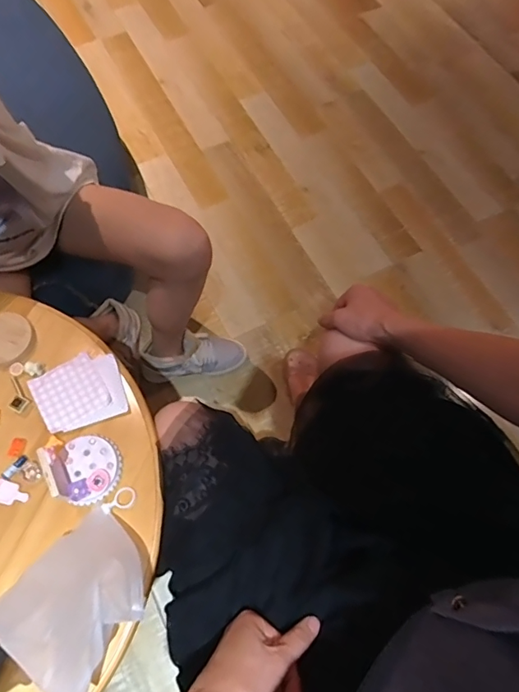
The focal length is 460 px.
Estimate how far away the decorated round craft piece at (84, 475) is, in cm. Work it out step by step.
Endpoints: (39, 464), (122, 464)
Actual size ≈ 9.1 cm
Size in the image = 122 − 39 = 83 px
Depth = focal length × actual size / size in the image = 460 × 9.1 / 83 = 50.4 cm
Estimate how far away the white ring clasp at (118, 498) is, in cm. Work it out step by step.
Endpoints: (106, 513), (133, 489)
Actual size ≈ 4.1 cm
Size in the image = √((133 − 106)² + (513 − 489)²) = 36 px
Depth = focal length × actual size / size in the image = 460 × 4.1 / 36 = 52.4 cm
